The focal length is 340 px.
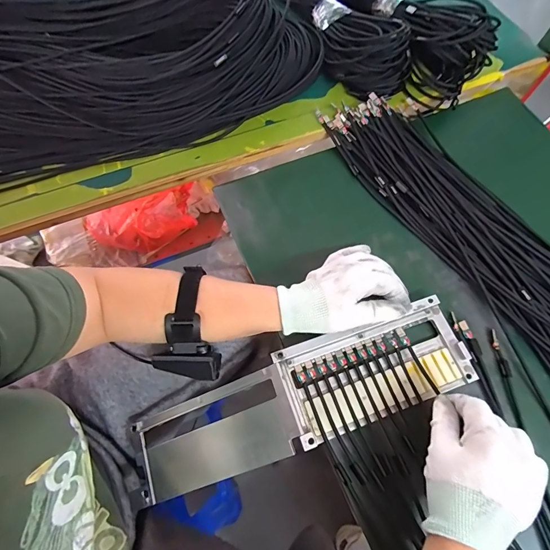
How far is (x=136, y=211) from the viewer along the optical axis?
0.687m

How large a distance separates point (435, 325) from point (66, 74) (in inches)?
22.18

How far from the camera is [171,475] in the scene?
37.6cm

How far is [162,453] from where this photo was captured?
387 mm

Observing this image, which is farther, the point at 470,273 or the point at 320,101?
the point at 320,101

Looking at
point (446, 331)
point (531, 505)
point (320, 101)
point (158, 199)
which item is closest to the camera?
point (531, 505)

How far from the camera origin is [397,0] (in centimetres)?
52.3

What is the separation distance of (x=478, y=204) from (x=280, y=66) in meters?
0.321

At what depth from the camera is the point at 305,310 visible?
34.1 centimetres

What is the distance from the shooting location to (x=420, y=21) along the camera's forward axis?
19.43 inches

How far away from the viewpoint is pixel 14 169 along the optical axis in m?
0.442

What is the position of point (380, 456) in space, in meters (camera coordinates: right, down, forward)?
(0.104, 0.178, 0.332)

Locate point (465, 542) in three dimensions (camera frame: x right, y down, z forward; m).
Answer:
(0.136, 0.192, 0.242)

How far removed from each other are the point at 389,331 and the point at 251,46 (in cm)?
39.0

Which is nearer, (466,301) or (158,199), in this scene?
(466,301)

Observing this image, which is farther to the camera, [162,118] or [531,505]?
[162,118]

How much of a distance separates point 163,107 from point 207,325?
0.988 ft

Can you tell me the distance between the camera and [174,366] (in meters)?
0.368

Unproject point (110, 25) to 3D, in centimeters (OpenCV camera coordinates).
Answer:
(-24.1, -36.6, 49.6)

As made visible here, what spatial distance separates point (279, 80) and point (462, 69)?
10.73 inches

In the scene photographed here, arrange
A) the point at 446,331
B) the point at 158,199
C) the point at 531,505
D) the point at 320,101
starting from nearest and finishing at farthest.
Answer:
the point at 531,505 < the point at 446,331 < the point at 320,101 < the point at 158,199

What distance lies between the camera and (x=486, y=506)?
25.1 cm

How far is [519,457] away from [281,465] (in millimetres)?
896
